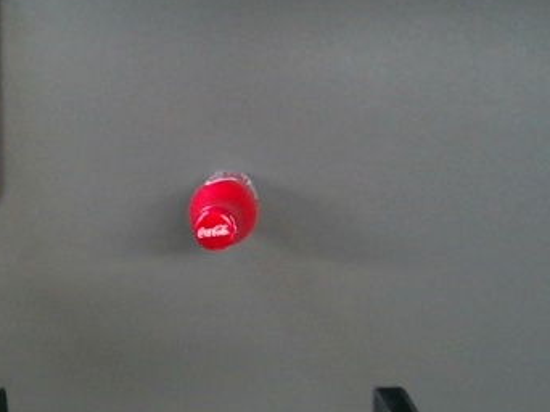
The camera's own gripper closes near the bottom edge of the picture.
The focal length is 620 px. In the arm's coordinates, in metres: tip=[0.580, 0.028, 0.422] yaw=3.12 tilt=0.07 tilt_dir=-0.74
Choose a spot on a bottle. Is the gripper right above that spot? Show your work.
Bottle: at (224, 205)
Where the gripper would land: (230, 237)
Error right in the image ≈ -0.004 m
Error up in the image ≈ 0.020 m
Image right, in the arm's axes = (cos(yaw), sin(yaw)) = (cos(3.12), sin(3.12)) = (-1.000, 0.022)
Image up, in the arm's axes = (-sin(yaw), cos(yaw)) = (-0.022, -1.000)
Move = error right * image right + error up * image up = -0.004 * (-1.000, 0.022) + 0.020 * (-0.022, -1.000) = (0.004, -0.020) m
Goal = tip + move = (0.580, 0.028) + (0.004, -0.020) = (0.584, 0.008) m
Distance to move = sqrt(0.004^2 + (-0.020)^2) = 0.02040 m
Lined up (within 0.02 m)? 0.02040 >= 0.02, so no
